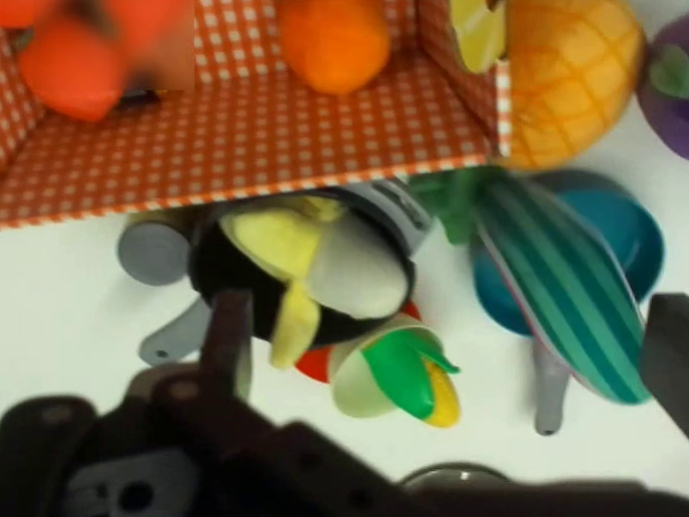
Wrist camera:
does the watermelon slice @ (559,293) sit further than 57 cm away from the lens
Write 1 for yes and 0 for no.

0

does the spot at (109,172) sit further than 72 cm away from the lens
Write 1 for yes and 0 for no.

0

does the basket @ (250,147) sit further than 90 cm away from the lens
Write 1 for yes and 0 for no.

0

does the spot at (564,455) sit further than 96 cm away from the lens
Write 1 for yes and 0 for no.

0

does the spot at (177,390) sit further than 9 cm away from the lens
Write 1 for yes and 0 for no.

1

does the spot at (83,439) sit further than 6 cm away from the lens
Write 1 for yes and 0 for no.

1

